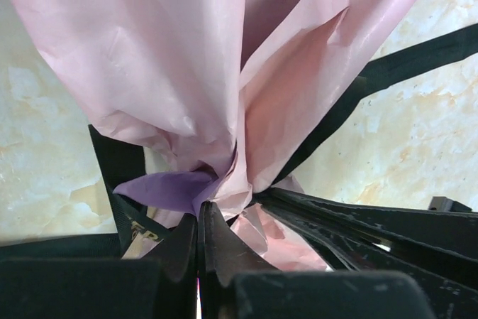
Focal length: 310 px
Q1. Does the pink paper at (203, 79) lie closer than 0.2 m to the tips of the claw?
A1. Yes.

